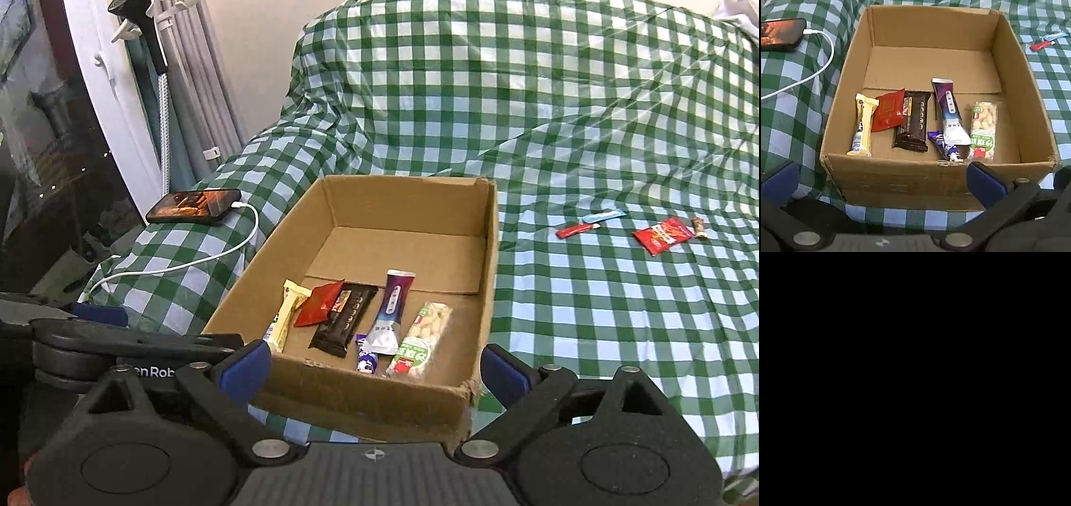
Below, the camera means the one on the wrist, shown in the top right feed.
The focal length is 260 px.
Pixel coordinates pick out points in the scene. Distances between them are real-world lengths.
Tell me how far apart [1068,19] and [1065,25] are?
0.081ft

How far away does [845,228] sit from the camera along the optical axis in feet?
1.139

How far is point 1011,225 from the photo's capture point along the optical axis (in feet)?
0.242

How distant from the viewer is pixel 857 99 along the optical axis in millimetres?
414

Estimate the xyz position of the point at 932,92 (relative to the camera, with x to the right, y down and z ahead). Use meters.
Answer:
(0.030, -0.060, 0.472)

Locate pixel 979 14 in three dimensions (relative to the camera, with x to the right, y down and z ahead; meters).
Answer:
(0.134, -0.219, 0.473)

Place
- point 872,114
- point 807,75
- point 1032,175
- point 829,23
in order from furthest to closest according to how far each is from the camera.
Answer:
1. point 829,23
2. point 872,114
3. point 807,75
4. point 1032,175

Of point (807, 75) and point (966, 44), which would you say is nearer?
point (807, 75)

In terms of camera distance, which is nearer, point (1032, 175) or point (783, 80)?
point (1032, 175)

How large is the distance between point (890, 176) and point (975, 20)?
1.193 feet

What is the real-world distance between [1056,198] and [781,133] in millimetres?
308

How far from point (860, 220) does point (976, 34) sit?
0.421 metres

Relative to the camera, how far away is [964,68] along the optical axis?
0.512 m

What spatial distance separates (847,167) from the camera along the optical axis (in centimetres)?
28.5

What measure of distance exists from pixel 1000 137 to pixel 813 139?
29.7cm

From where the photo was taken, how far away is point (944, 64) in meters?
0.519

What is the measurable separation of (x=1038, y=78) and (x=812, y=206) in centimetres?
52.0

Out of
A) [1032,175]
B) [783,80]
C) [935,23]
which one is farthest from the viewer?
[935,23]

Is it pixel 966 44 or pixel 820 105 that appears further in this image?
pixel 966 44

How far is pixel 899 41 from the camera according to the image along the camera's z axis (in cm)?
53.7

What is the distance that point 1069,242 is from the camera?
5.5 cm

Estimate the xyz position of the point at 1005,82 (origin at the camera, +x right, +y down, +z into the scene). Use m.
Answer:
(0.170, -0.077, 0.463)

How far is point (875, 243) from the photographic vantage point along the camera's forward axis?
0.060 metres
